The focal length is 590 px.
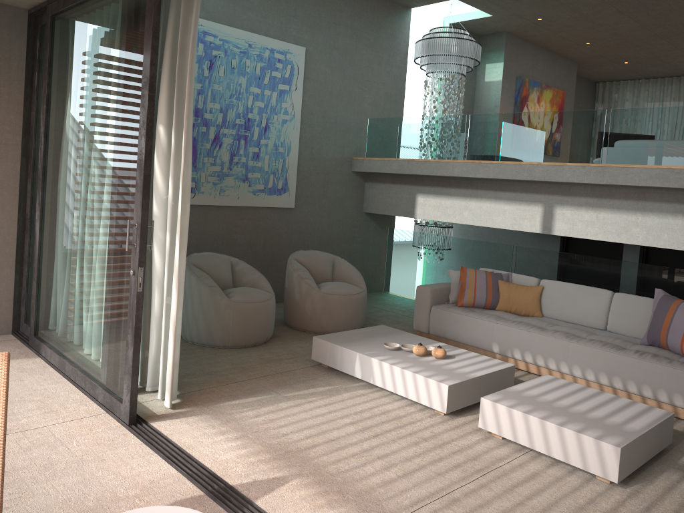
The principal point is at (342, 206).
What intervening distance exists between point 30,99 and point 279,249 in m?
3.33

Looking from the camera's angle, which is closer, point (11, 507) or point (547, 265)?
point (11, 507)

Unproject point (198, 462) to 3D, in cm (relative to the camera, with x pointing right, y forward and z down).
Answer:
(-79, 326, 141)

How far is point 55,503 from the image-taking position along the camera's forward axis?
279 cm

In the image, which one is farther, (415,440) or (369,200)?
(369,200)

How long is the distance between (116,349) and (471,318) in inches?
131

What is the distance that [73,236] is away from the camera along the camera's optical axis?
445cm

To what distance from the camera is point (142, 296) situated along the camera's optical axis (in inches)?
143

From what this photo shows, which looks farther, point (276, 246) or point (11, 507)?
point (276, 246)

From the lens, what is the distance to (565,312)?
581 cm

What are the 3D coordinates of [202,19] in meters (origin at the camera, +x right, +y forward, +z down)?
(-1.54, 6.50, -2.07)

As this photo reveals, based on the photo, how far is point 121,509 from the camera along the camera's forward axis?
279 cm

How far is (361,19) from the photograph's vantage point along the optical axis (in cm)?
820

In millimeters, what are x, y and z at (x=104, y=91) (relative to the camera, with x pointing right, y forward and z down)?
(-1647, 4094, -798)

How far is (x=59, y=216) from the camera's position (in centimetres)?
468

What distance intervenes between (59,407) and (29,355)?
1223mm

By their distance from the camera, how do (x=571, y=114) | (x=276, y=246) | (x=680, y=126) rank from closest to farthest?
(x=680, y=126), (x=571, y=114), (x=276, y=246)

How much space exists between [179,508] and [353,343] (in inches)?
116

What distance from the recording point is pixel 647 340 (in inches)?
199

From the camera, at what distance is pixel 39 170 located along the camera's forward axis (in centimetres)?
500

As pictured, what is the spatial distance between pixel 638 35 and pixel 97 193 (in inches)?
345

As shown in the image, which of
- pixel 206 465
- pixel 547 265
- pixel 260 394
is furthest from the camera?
pixel 547 265

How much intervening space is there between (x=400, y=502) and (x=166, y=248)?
218cm
